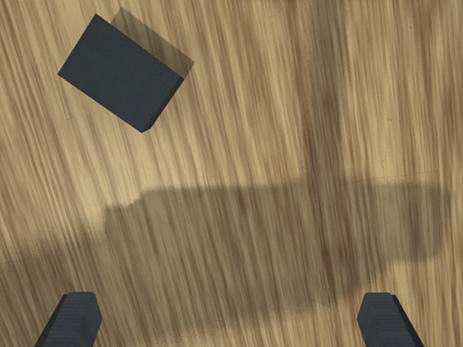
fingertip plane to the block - 5.2 centimetres
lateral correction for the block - left
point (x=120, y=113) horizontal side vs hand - left
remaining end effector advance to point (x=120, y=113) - 4.7 centimetres
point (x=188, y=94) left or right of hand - left
